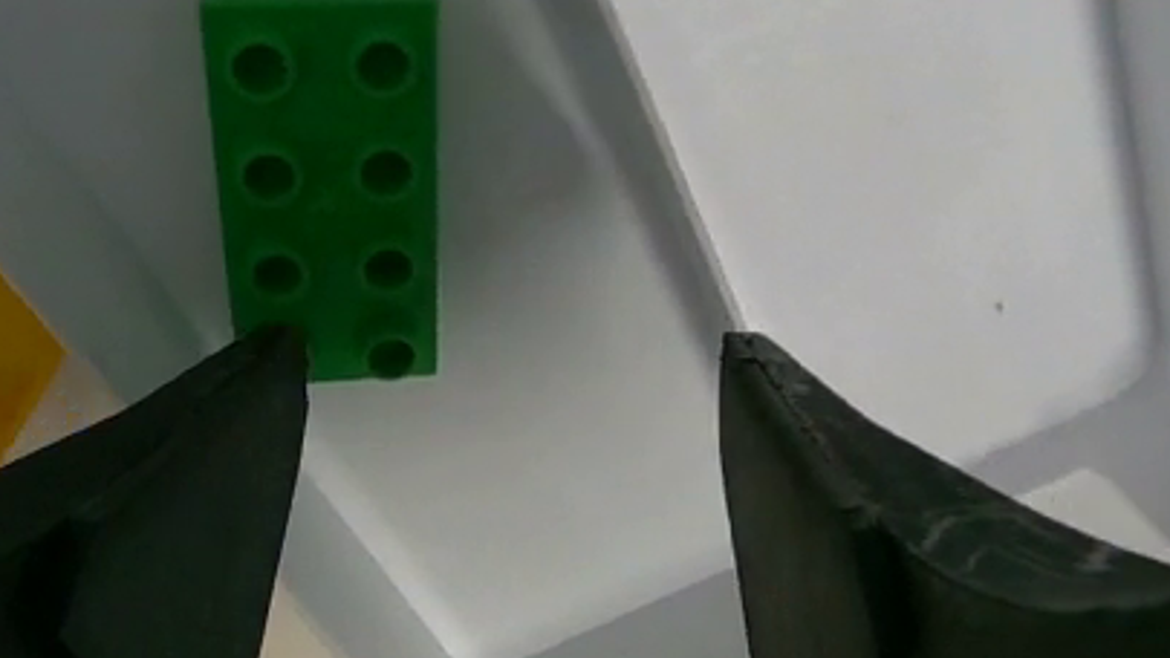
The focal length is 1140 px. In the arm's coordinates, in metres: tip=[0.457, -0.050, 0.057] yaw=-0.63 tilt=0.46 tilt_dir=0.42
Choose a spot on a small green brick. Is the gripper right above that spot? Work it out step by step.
Small green brick: at (316, 64)
Where the gripper would land: (459, 223)
Offset right in the picture ≈ -0.020 m
Offset up in the picture ≈ 0.032 m
Picture right, in the arm's axes = (cos(yaw), sin(yaw)) = (cos(-0.63), sin(-0.63)) = (0.808, -0.589)
Picture up, in the arm's axes = (-sin(yaw), cos(yaw)) = (0.589, 0.808)
Move = offset right · picture right + offset up · picture up = -0.020 · (0.808, -0.589) + 0.032 · (0.589, 0.808) = (0.003, 0.038) m
Target = tip + move = (0.457, -0.050) + (0.003, 0.038) = (0.460, -0.012) m
Length of the move = √(0.003² + 0.038²) = 0.038 m
Lined up (within 0.02 m)? 0.038 ≥ 0.02, so no
